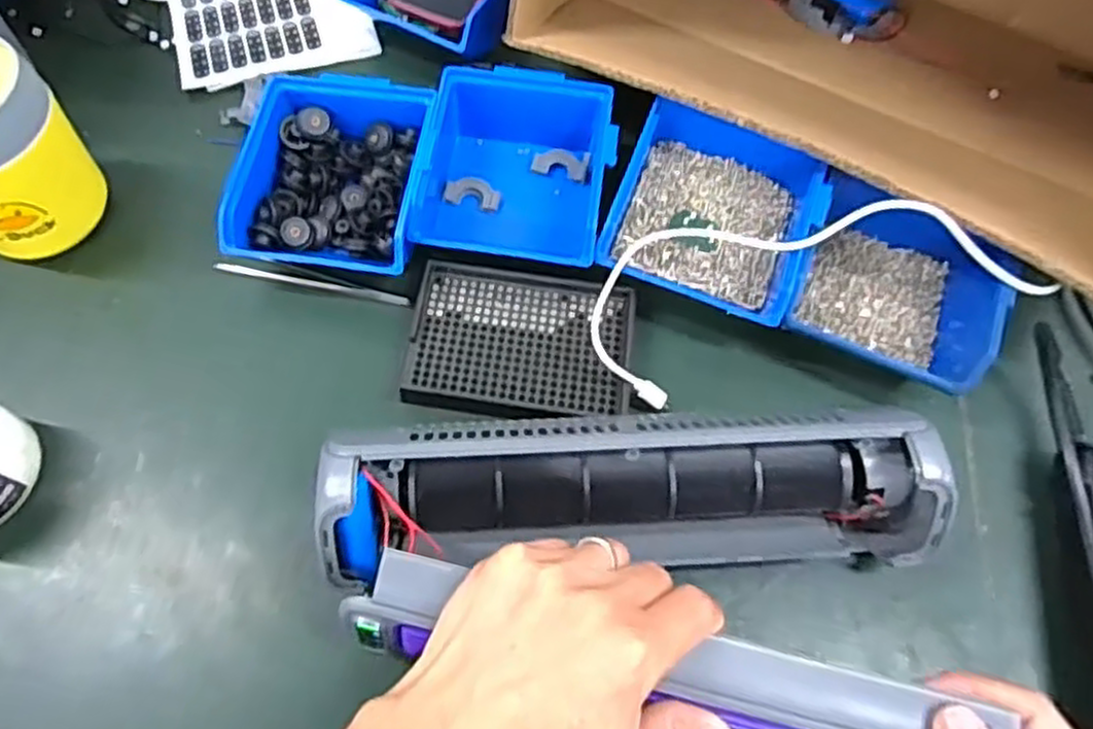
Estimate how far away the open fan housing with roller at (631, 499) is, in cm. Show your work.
Edges: (312, 512), (954, 479)
Physical size ~ 33.5 cm
Size in the image = sqrt((954 - 312)**2 + (512 - 479)**2) = 643 px
Focal length ~ 770 px
Depth = focal length * physical size / size in the image = 770 * 33.5 / 643 = 40.1 cm
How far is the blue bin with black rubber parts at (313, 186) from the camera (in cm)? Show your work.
Edges: (339, 75), (307, 266)
Physical size ~ 13.0 cm
Size in the image = sqrt((339 - 307)**2 + (266 - 75)**2) = 194 px
Depth = focal length * physical size / size in the image = 770 * 13.0 / 194 = 51.6 cm
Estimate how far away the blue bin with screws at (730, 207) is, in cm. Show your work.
Edges: (635, 145), (826, 218)
Physical size ~ 13.2 cm
Size in the image = sqrt((826 - 635)**2 + (218 - 145)**2) = 204 px
Depth = focal length * physical size / size in the image = 770 * 13.2 / 204 = 49.8 cm
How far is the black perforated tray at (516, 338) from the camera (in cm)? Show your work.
Edges: (412, 318), (630, 350)
Physical size ~ 13.7 cm
Size in the image = sqrt((630 - 412)**2 + (350 - 318)**2) = 220 px
Depth = focal length * physical size / size in the image = 770 * 13.7 / 220 = 48.0 cm
